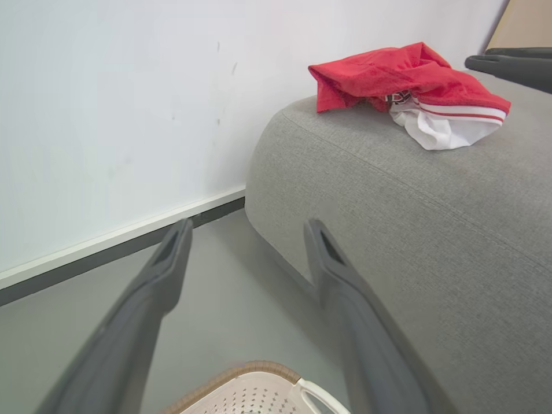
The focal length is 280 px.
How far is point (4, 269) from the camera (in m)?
0.428
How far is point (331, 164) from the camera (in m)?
0.364
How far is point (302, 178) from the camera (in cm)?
39.3
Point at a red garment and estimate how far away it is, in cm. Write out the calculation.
Pixel: (377, 73)
Edge pixels: (313, 76), (475, 78)
Apparent span = sqrt((475 - 313)^2 + (78 - 76)^2) = 162 px
Real span: about 19.5 cm
Depth = focal length * real span / apparent span = 280 * 19.5 / 162 = 33.7 cm
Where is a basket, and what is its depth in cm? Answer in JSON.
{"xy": [259, 388], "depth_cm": 33.1}
